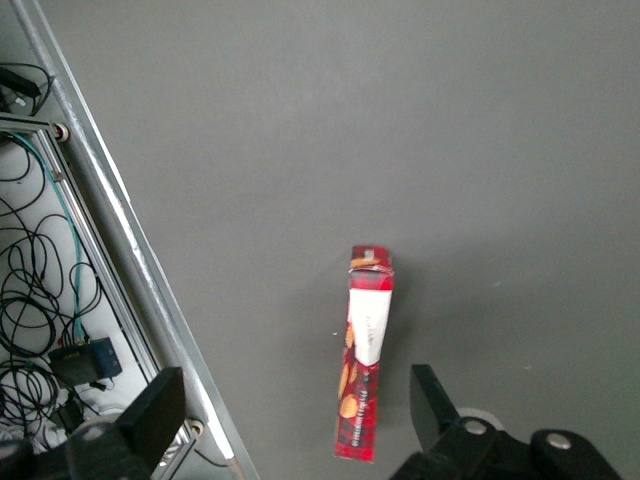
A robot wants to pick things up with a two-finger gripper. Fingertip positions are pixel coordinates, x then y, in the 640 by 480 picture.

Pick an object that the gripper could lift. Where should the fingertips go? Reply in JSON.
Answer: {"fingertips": [[333, 355], [388, 361]]}

